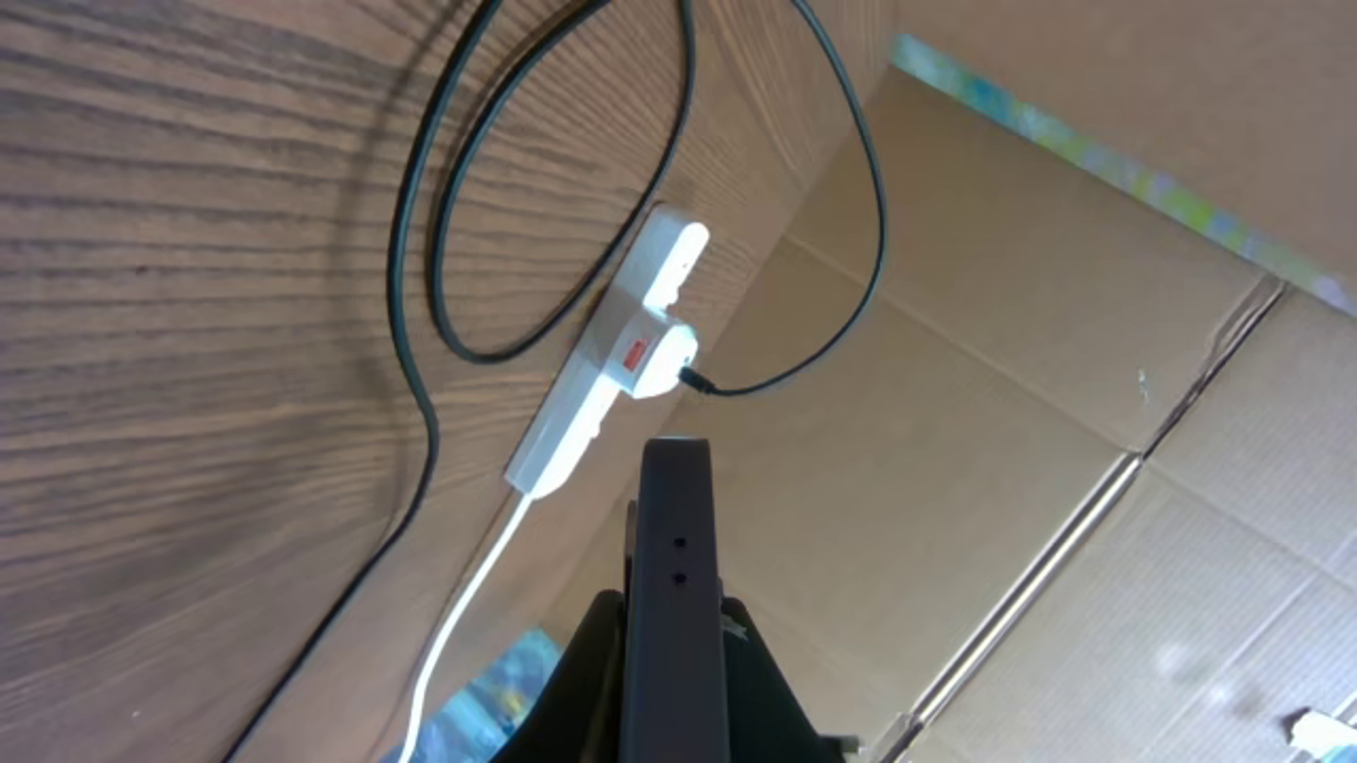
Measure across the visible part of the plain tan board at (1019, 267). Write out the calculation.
True size ≈ 20.4 cm
Edge pixels: (972, 349), (1077, 170)
Size in pixels = sqrt((1077 - 972)^2 + (349 - 170)^2) = 208 px
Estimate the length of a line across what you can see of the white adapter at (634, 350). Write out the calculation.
True size ≈ 20.0 cm
Edge pixels: (556, 489), (704, 227)
Size in pixels = sqrt((704 - 556)^2 + (489 - 227)^2) = 301 px
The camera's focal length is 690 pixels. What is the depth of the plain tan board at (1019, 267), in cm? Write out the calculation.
Depth = focal length * true size / size in pixels = 690 * 20.4 / 208 = 67.7 cm
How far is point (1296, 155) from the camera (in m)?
0.470
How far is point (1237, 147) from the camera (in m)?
0.503
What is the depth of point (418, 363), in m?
0.284
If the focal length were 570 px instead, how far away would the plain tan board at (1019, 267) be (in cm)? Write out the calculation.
Depth = focal length * true size / size in pixels = 570 * 20.4 / 208 = 55.9 cm
